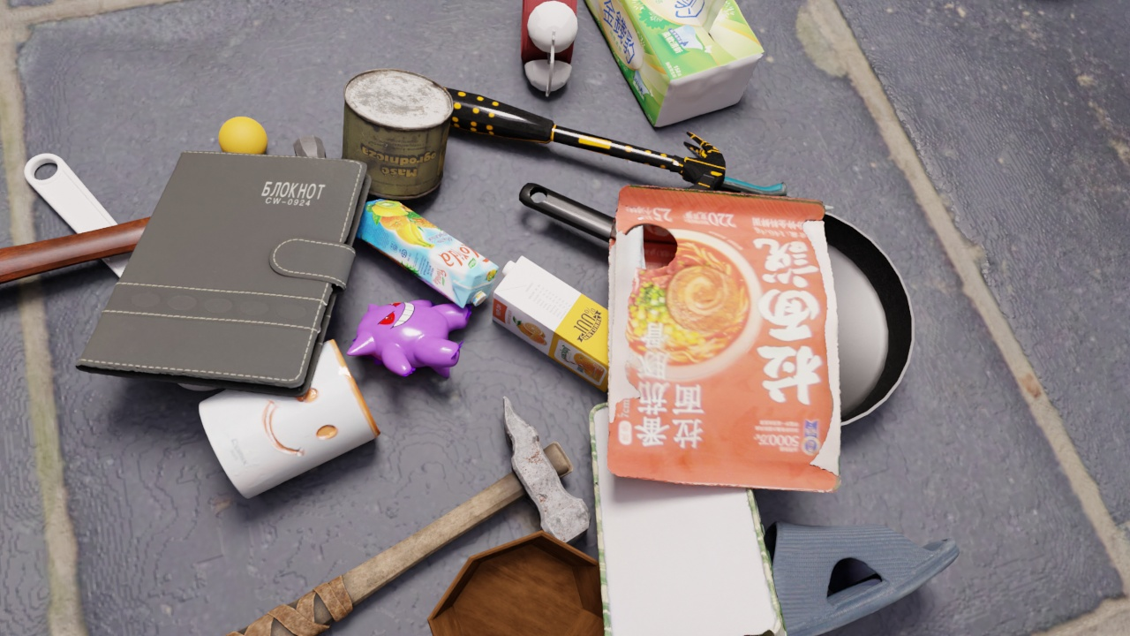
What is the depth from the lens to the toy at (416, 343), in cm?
65.1
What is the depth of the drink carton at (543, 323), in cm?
66.8
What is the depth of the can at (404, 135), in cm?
69.5
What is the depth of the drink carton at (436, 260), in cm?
67.5
